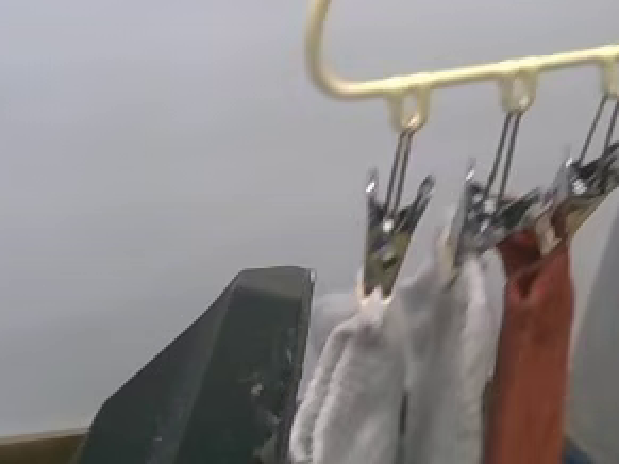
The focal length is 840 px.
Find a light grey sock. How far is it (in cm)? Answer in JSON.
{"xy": [452, 335], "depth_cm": 27.2}
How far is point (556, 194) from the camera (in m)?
0.258
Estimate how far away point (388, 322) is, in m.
0.264
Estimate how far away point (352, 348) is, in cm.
27.4
